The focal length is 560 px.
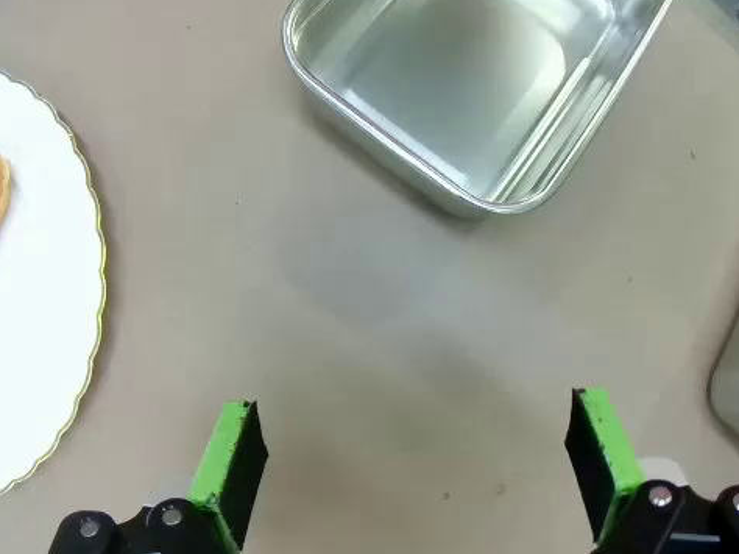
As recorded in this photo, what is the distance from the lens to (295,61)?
7.89 inches

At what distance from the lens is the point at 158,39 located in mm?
252

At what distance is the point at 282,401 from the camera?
246mm

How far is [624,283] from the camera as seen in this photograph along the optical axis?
26.6 centimetres

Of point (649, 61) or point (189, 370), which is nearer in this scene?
point (189, 370)

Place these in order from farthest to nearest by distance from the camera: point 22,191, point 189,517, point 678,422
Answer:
1. point 678,422
2. point 22,191
3. point 189,517

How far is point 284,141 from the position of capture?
25.5cm

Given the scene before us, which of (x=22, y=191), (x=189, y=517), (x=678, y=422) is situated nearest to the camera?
(x=189, y=517)

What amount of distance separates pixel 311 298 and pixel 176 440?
90 millimetres

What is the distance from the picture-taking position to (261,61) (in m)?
0.26

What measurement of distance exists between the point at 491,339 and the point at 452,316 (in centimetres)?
2.2

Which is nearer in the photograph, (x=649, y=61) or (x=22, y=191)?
(x=22, y=191)

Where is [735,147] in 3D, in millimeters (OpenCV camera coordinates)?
(219, -76, 281)

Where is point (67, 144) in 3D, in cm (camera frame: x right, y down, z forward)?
(-14.0, -6.0, 22.9)

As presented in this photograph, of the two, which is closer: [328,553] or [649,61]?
[328,553]

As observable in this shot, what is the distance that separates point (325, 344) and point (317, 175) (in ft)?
0.25

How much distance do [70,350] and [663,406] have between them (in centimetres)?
29.1

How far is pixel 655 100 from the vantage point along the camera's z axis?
0.28 m

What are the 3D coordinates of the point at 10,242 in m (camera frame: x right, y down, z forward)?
(-0.170, -0.014, 0.229)

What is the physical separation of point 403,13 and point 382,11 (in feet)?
0.03

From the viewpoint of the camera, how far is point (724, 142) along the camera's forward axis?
281 millimetres

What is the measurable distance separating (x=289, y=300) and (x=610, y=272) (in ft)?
0.52

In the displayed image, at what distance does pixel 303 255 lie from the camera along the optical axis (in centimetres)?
25.2
